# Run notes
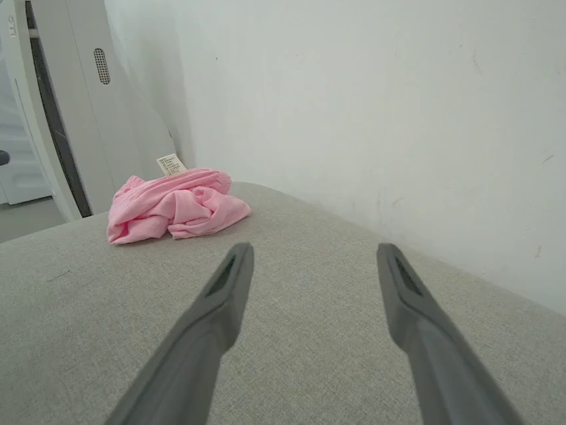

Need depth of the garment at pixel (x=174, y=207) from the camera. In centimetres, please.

Estimated at 40.6 cm.

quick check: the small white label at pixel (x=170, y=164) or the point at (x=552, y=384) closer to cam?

Looks like the point at (x=552, y=384).

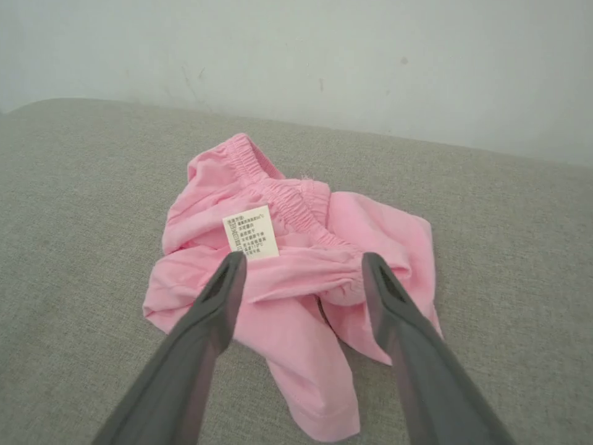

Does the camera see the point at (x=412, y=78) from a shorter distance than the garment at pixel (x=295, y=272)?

No

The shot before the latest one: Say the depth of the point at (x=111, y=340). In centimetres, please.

Around 26.8 cm.

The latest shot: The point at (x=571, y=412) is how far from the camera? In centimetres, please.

It's 15.7 cm away.

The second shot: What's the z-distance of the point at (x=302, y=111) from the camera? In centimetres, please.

It's about 55.5 cm away.

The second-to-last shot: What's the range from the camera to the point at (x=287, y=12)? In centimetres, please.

Estimated at 63.6 cm.

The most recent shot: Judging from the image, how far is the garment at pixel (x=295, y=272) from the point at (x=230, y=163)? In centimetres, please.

About 11.5 cm.

